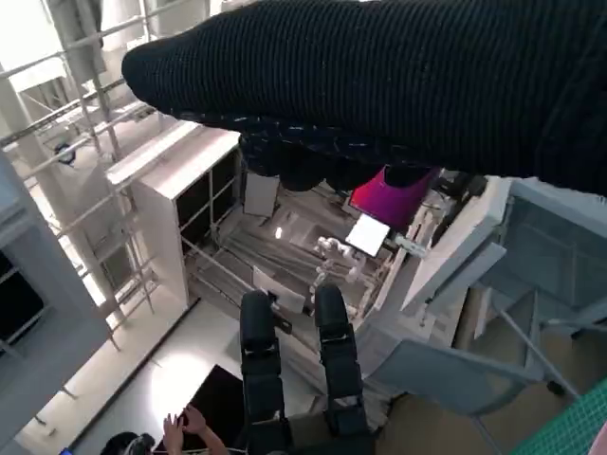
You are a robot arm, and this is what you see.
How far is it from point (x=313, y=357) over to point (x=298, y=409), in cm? Best guess: 56 cm.
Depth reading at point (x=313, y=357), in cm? About 421 cm from the camera.
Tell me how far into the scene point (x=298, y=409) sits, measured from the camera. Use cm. Roughly 407 cm.
